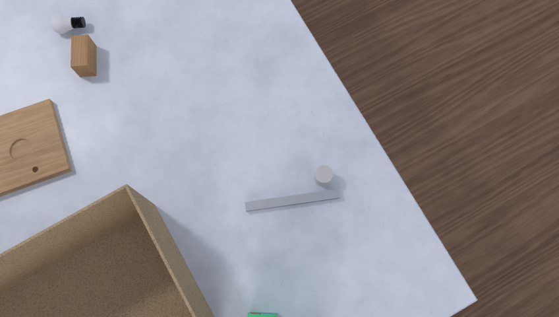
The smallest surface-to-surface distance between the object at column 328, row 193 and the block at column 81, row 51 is 0.299 m.
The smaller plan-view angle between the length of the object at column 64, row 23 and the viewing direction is 87 degrees.
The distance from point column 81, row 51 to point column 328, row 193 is 0.411 m.
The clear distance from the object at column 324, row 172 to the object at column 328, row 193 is 0.008 m.
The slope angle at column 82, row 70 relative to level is 90 degrees.
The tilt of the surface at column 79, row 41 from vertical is 90 degrees.
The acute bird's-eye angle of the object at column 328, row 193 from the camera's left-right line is 8 degrees.
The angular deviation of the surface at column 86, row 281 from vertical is 90 degrees.
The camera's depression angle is 75 degrees.
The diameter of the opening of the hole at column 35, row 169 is 0.009 m.
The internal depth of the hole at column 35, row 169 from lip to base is 0.007 m.
